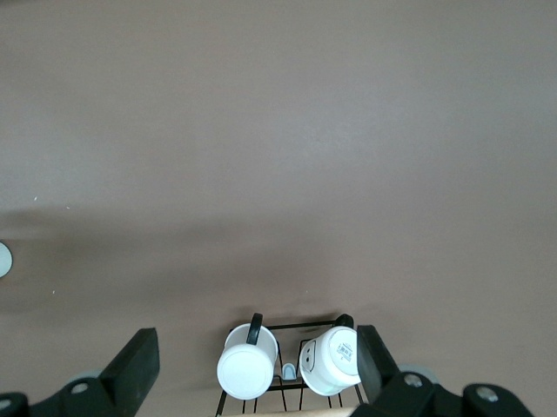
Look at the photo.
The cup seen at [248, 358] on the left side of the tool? Yes
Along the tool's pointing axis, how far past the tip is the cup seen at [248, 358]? The gripper's remaining advance to be level with the cup seen at [248, 358] is 12.9 in.
